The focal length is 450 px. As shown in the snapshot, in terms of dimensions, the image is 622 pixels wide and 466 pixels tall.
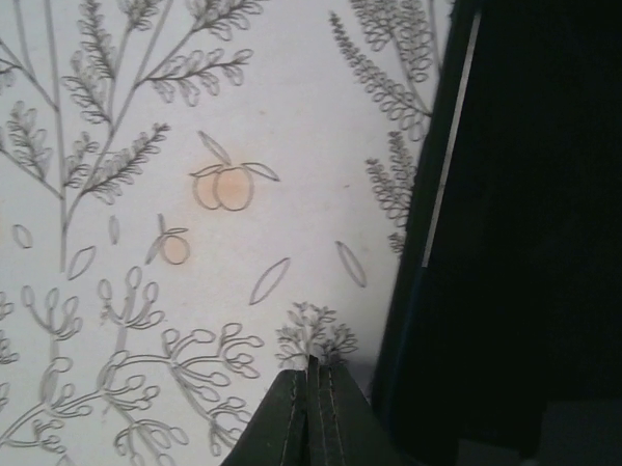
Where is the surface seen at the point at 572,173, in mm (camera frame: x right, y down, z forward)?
(45, -10, 77)

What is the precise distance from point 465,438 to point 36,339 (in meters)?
0.107

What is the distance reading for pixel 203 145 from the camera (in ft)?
0.313

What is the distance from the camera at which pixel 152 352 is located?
108 millimetres

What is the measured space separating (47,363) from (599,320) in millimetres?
128

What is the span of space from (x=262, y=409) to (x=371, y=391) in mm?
33

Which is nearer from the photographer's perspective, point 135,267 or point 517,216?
point 517,216

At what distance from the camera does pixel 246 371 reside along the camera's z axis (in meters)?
0.104

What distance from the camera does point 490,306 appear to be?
84 millimetres

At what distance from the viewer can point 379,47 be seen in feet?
0.277

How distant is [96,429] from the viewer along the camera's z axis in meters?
0.117

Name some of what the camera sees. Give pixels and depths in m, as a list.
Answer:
- phone (571, 221): 0.078 m

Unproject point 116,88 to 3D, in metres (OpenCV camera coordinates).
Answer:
(-0.042, -0.032, 0.097)

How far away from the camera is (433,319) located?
0.087m

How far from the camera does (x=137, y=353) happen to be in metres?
0.109

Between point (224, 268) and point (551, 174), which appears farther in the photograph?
point (224, 268)
